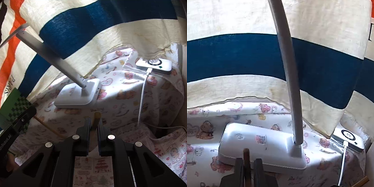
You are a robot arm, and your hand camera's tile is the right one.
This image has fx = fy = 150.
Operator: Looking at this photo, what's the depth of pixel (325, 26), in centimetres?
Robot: It's roughly 15.5 centimetres from the lens.
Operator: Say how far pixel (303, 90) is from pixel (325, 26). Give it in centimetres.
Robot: It comes to 8.6 centimetres.
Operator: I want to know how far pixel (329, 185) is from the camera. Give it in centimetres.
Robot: Roughly 31.4 centimetres.
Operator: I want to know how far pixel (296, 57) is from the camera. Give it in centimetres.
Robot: The camera is 19.0 centimetres from pixel (296, 57).
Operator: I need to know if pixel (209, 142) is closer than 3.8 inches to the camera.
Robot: No.
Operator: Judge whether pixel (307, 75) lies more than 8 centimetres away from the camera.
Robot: Yes.
